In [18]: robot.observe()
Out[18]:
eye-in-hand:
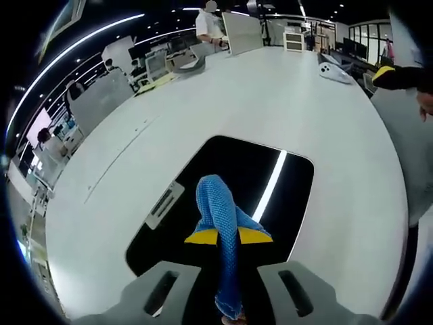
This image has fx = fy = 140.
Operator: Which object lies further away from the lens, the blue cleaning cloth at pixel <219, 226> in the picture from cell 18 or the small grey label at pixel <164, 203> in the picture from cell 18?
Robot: the small grey label
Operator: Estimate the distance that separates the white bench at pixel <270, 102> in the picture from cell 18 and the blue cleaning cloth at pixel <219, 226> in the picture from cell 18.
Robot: 26.8 cm
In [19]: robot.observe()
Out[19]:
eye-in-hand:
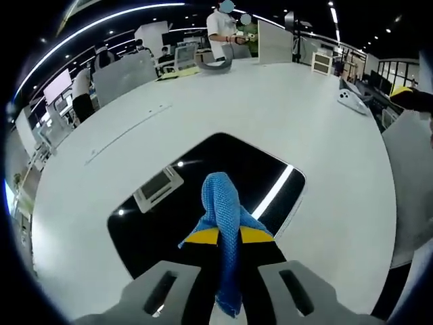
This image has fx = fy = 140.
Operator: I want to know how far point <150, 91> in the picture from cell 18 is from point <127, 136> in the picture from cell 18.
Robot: 42.1 cm
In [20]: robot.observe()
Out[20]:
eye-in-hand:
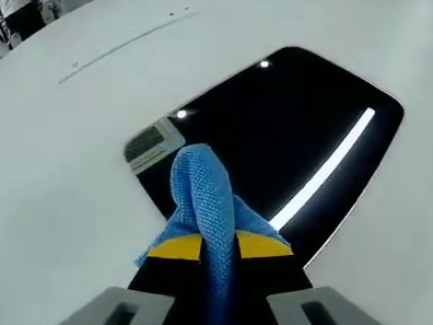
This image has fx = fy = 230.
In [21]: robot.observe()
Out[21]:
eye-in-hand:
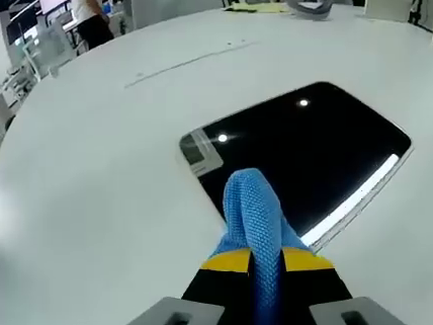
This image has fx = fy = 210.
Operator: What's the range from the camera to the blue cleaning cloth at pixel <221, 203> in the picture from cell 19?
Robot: 11.4 cm
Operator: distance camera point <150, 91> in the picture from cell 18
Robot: 59.4 cm
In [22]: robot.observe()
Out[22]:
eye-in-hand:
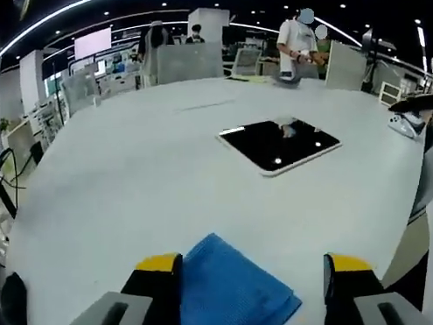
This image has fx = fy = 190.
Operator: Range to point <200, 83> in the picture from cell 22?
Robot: 94.9 cm
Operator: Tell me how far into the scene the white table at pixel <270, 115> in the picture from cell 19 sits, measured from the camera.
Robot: 27.8 cm
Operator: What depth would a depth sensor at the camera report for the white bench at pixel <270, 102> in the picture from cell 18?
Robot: 27.1 cm
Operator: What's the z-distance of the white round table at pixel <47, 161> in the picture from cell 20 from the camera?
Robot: 19.5 cm
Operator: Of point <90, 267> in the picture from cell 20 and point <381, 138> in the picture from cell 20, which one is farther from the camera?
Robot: point <381, 138> in the picture from cell 20
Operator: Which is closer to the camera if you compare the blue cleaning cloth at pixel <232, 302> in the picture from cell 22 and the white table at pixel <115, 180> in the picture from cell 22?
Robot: the blue cleaning cloth
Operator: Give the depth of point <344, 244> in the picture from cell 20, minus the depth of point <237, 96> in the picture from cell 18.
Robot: -18.7 cm
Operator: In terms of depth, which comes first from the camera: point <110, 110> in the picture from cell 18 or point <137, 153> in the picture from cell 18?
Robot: point <137, 153> in the picture from cell 18
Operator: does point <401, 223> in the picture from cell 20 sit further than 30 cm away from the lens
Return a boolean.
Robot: false
